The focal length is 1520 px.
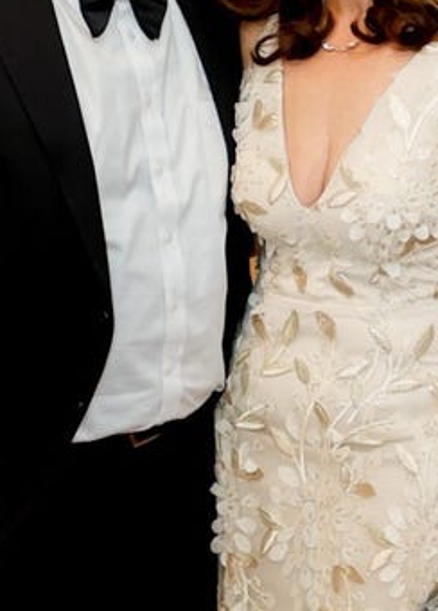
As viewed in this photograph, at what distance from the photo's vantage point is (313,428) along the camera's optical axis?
1.91 meters

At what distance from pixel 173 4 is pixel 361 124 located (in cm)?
29

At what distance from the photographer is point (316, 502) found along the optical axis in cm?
194

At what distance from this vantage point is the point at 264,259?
6.45ft

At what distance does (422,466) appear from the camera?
6.18 feet

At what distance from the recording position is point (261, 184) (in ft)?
6.09

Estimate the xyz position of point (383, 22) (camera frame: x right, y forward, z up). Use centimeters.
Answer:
(20, 182, 34)

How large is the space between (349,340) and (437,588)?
0.34 m

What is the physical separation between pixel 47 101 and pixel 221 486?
0.58 m

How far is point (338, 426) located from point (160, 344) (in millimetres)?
244

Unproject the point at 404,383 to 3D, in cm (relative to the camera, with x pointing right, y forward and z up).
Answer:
(23, 186, -10)

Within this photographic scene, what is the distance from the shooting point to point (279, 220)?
185 cm

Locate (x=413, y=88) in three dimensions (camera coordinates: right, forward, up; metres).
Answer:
(0.23, 1.81, 0.26)

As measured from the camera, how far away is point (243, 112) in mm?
1925

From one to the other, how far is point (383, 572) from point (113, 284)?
1.64 feet

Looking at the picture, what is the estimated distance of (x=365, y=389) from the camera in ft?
6.13

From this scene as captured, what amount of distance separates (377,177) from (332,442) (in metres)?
0.34

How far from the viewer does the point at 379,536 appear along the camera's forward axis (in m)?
1.91
